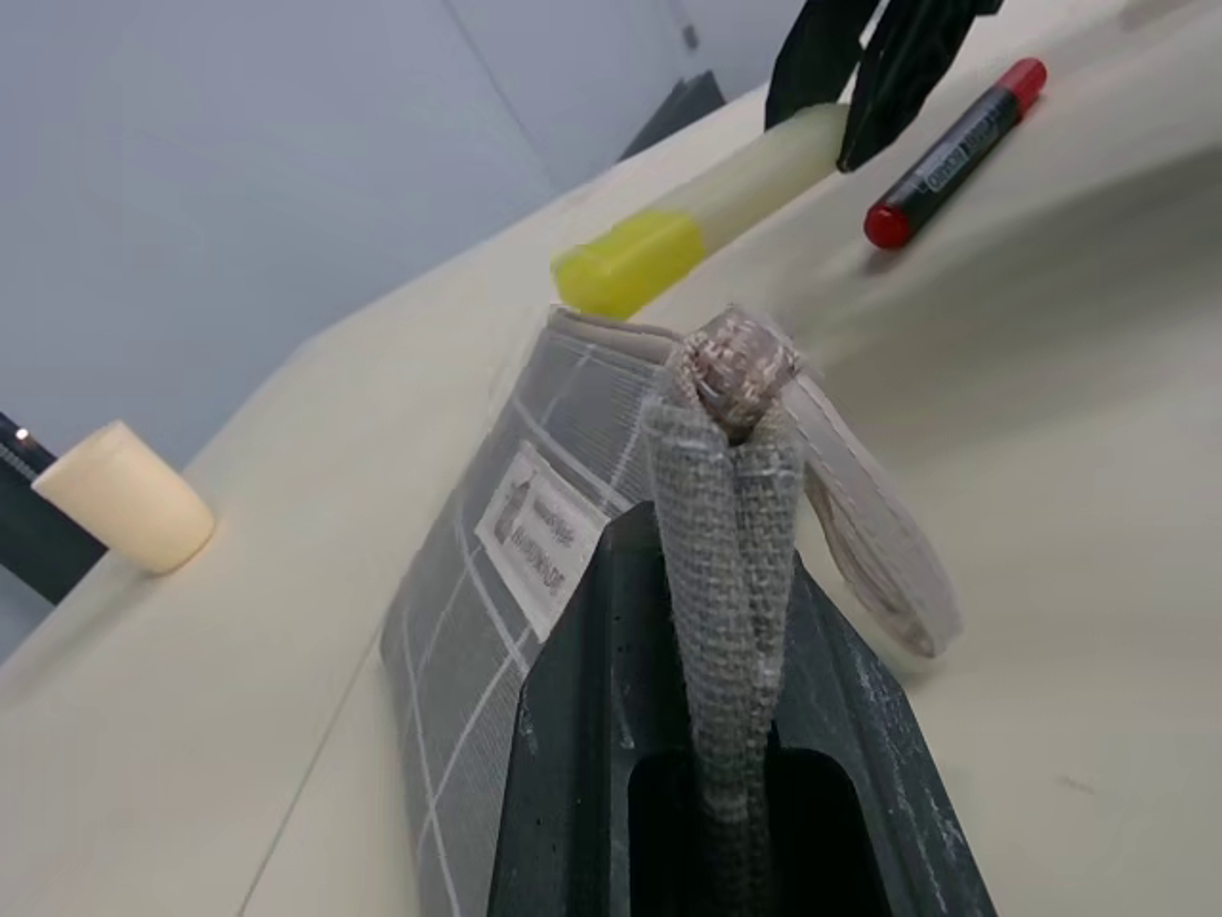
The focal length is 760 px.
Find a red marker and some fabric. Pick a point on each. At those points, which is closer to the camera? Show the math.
Red marker: at (953, 155), depth: about 28.5 cm
Fabric: at (726, 514), depth: about 6.0 cm
Compare the depths: 6.0 < 28.5
Closer to the camera: fabric
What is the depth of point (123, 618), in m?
0.445
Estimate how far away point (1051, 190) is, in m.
0.256
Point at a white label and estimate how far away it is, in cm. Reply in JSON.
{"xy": [543, 518], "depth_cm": 16.1}
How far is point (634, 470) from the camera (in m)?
0.137
